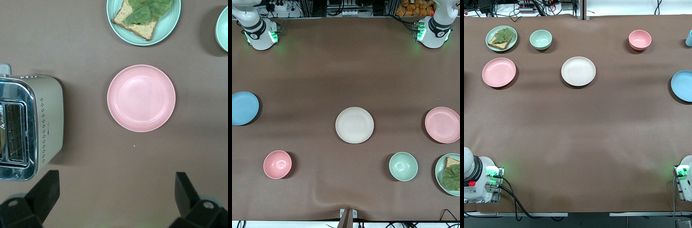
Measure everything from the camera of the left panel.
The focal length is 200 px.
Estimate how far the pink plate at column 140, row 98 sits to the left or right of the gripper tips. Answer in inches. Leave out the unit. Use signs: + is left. -1.7
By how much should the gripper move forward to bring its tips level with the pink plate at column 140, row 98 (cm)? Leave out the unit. 43.7
